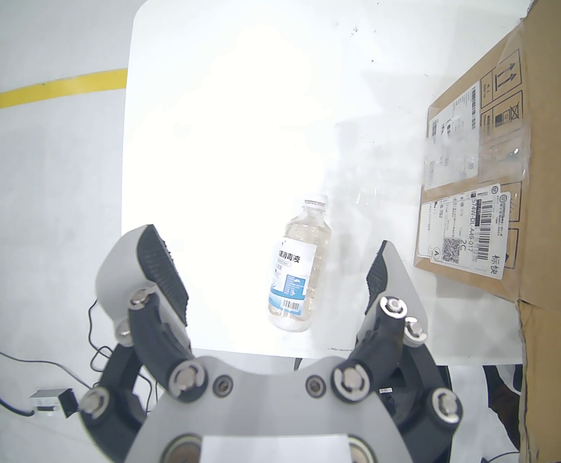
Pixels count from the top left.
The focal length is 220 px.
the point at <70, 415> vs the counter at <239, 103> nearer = counter at <239, 103>
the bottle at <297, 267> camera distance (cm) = 26.8
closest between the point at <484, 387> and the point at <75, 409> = point at <484, 387>
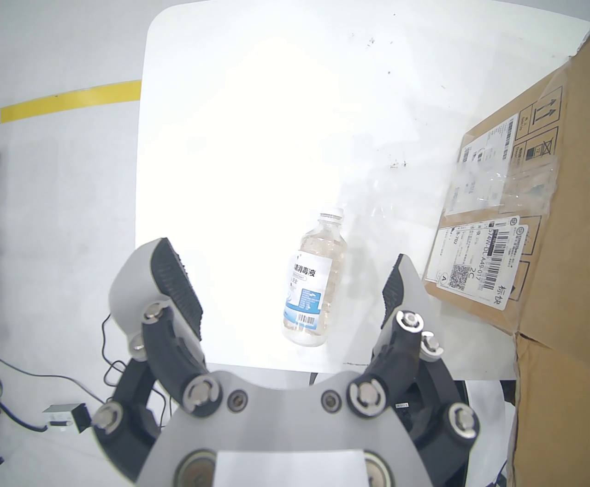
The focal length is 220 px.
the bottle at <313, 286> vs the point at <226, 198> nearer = bottle at <313, 286>
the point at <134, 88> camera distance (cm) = 100.2
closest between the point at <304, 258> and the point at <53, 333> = point at <304, 258>
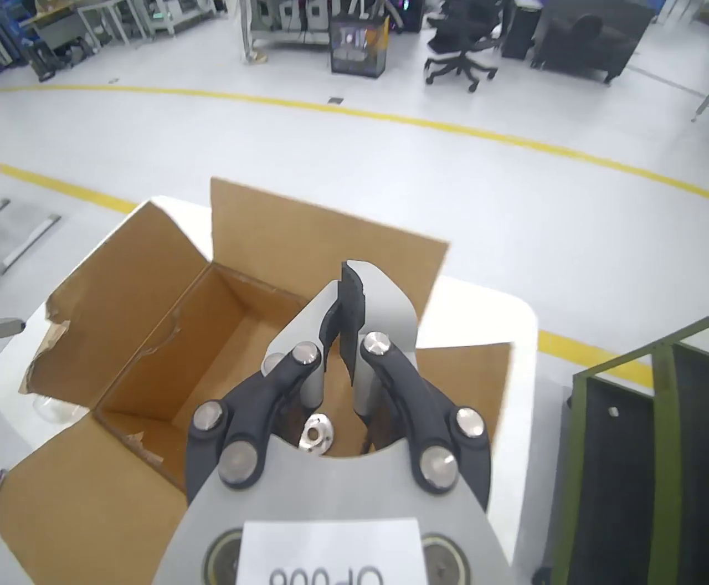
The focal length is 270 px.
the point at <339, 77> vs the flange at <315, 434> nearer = flange at <315, 434>
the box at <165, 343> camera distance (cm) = 35.9
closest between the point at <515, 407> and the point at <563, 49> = point at <515, 407>
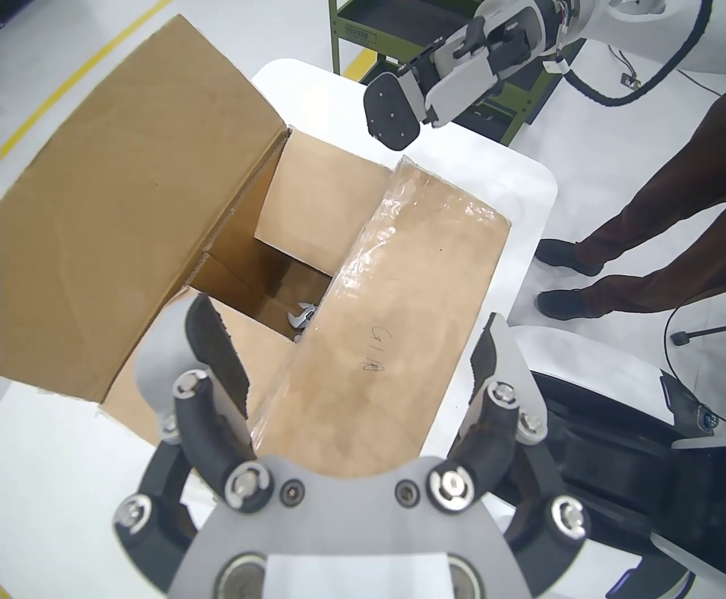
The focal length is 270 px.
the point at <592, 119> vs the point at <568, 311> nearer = point at <568, 311>
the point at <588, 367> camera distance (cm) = 62.3
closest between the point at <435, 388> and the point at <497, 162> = point at <435, 388>
